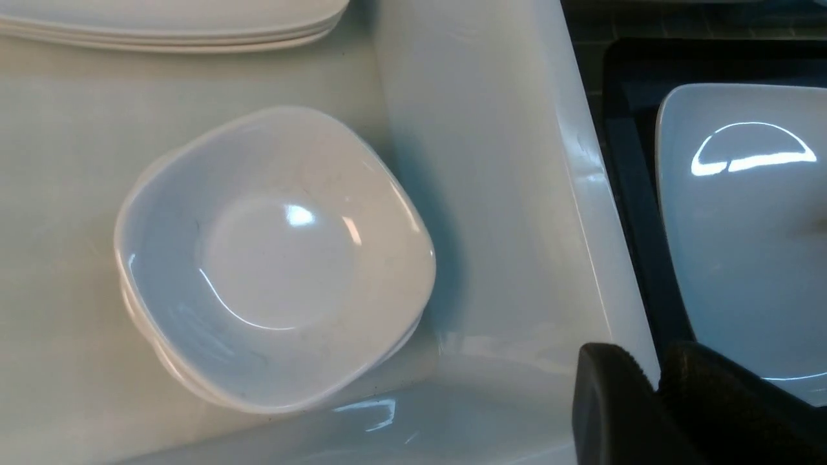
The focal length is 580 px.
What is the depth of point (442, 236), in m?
0.332
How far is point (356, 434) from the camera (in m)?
0.295
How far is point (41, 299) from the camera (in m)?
0.287
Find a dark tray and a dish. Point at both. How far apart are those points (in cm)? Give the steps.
Dark tray: at (650, 65), depth ≈ 44.9 cm
Dish: at (274, 201), depth ≈ 28.8 cm
Gap in the image plane ≈ 27.4 cm
Depth gap = 44.9 − 28.8 = 16.1 cm
Straight-line distance = √(gap in the image plane² + depth gap²) = √(27.4² + 16.1²) = 31.8 cm
